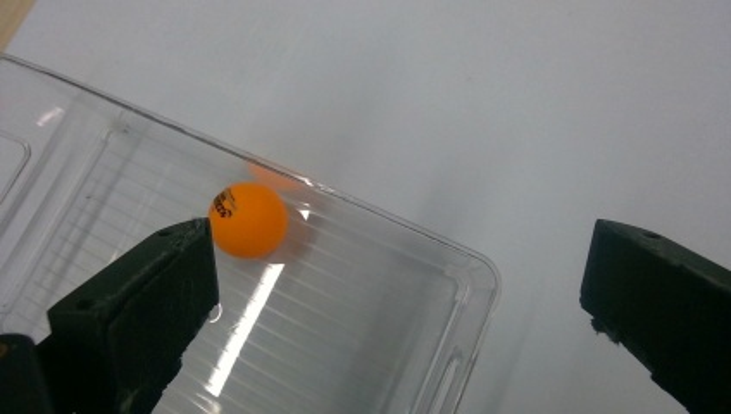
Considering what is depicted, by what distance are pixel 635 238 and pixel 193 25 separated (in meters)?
0.291

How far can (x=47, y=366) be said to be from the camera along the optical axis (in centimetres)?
5.4

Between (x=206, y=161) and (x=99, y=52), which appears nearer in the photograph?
(x=206, y=161)

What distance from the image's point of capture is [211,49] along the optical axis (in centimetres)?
25.7

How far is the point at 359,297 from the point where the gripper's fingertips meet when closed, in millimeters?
105

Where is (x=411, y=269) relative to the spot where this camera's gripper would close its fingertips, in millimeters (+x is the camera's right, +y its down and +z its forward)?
(16, 27, 94)

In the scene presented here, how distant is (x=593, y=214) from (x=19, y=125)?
384mm

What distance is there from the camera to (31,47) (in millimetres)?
282

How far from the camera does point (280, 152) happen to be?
9.22 inches

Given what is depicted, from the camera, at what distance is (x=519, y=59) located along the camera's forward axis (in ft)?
0.734

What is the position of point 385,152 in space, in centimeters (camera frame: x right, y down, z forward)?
(1.2, -3.3, 22.4)

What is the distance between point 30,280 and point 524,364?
30.6cm

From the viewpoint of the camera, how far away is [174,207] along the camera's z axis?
0.775 ft

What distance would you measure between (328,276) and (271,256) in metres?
0.037

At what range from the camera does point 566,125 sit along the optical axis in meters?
0.212

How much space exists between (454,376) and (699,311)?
0.149m

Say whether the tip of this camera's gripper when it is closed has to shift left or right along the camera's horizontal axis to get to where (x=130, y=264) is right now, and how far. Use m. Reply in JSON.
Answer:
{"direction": "left", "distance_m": 0.052}

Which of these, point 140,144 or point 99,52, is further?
point 99,52

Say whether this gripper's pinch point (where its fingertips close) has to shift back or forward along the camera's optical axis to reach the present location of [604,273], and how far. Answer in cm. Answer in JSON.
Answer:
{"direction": "back", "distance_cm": 3.1}

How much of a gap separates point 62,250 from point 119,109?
0.333ft

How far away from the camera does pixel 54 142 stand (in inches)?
10.27

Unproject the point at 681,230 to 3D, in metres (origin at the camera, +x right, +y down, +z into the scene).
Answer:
(0.164, 0.012, 0.193)

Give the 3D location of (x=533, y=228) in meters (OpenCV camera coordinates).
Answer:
(0.091, 0.012, 0.203)

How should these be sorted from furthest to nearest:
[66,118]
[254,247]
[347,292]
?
[66,118], [347,292], [254,247]

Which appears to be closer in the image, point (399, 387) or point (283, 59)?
point (399, 387)

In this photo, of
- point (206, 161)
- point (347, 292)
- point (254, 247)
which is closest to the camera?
point (254, 247)

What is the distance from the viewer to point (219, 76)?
0.826ft
